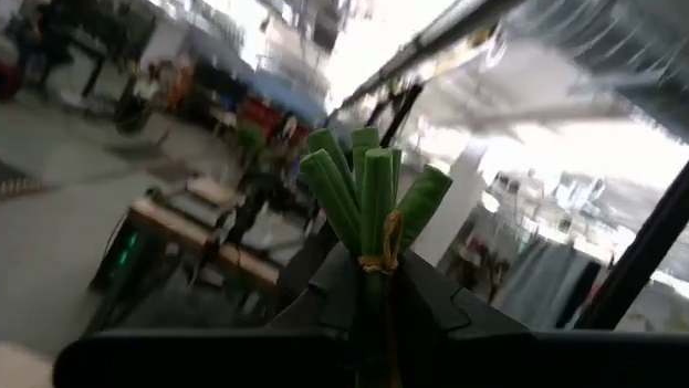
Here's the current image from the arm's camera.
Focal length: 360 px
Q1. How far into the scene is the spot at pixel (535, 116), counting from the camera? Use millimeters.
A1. 3690 mm

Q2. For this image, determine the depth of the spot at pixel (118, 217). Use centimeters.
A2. 287.7 cm

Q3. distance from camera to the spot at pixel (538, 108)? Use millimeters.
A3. 3634 mm

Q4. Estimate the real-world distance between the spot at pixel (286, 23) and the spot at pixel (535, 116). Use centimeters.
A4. 328.2 cm

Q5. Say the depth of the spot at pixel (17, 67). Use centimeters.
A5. 381.7 cm

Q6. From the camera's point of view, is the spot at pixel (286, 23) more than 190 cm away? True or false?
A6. True

